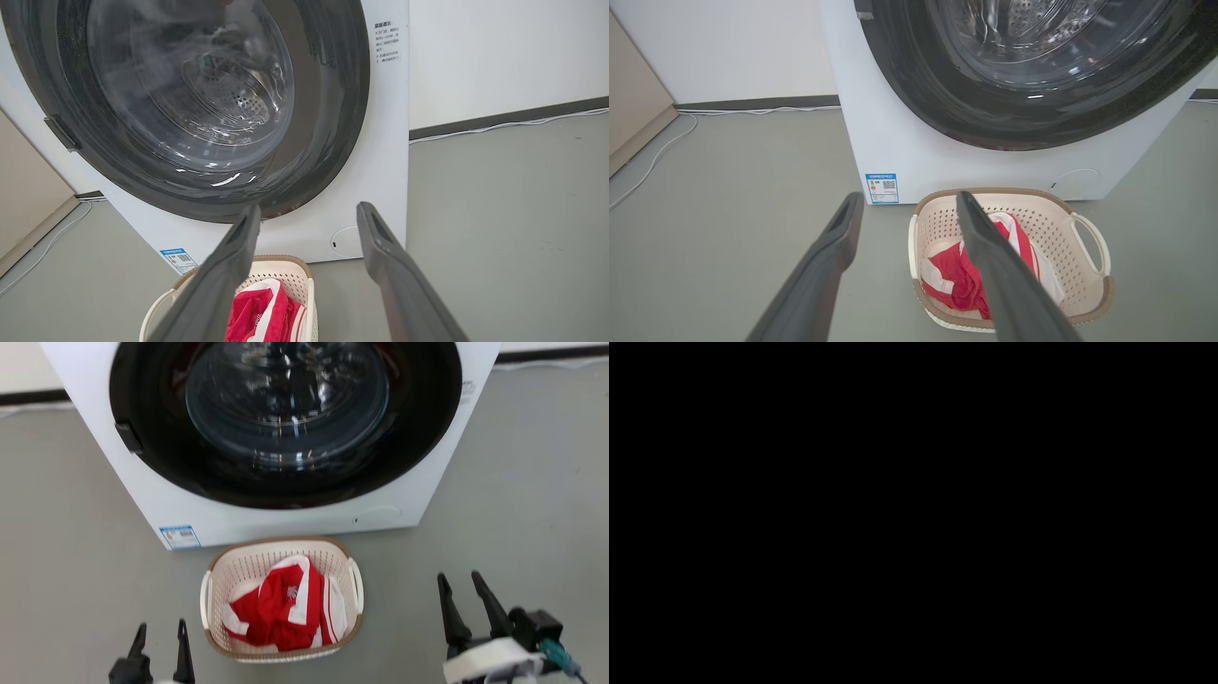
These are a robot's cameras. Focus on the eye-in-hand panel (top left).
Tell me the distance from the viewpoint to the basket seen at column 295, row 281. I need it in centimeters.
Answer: 46.5
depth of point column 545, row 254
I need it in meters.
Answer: 0.491
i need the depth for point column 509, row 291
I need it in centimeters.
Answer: 45.4
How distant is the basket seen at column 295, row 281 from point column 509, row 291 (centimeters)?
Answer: 42.0
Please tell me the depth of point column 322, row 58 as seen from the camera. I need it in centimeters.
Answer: 27.3
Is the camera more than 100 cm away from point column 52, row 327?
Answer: no
